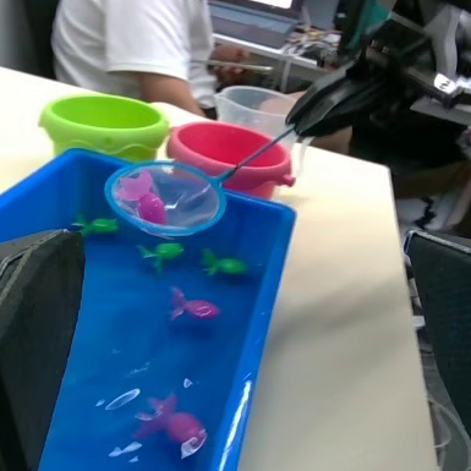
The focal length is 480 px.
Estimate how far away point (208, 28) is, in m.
1.092
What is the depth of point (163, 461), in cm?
24.8
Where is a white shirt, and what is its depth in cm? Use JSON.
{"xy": [136, 28], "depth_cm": 89.7}
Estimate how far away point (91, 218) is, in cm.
41.6
